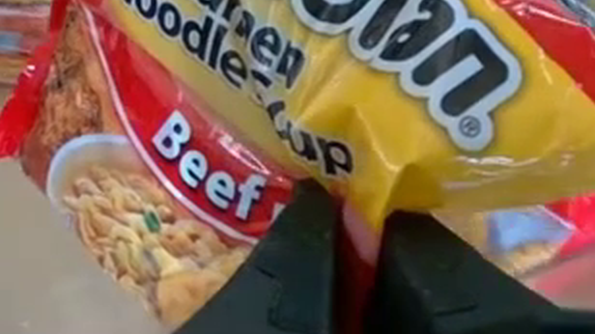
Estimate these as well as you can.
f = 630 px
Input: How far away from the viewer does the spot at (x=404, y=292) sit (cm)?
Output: 7.1 centimetres
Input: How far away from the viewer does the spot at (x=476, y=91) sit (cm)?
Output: 8.9 centimetres
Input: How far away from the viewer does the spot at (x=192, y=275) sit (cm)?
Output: 12.2 centimetres
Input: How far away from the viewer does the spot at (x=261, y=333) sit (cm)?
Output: 6.0 centimetres
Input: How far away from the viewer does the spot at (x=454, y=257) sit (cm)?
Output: 7.7 centimetres
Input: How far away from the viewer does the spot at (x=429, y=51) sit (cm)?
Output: 9.1 centimetres
